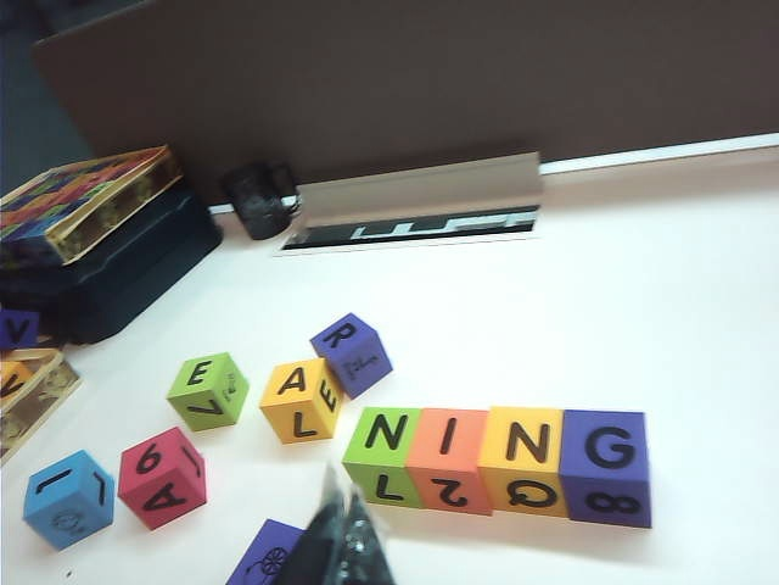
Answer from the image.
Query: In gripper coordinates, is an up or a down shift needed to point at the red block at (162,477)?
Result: down
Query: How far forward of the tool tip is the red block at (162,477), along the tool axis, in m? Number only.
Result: 0.246
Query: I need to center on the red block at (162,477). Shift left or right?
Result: left
